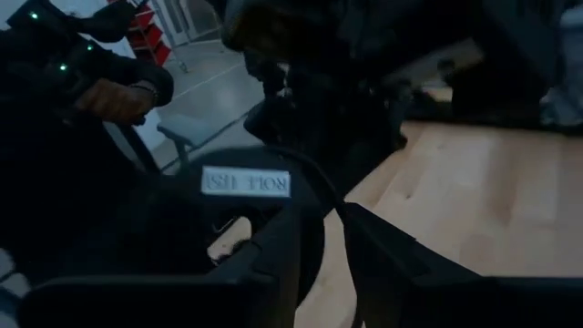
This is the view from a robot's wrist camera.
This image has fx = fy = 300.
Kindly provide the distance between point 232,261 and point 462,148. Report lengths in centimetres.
56.5 cm
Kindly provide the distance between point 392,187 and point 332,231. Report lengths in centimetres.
13.2 cm
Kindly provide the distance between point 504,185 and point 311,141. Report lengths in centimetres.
41.6 cm
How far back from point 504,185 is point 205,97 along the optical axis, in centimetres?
322.8 cm
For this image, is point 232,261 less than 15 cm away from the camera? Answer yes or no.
yes
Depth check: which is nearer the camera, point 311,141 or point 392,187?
point 311,141
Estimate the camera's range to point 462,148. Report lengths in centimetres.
53.0 cm
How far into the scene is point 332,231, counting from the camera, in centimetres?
44.0 cm
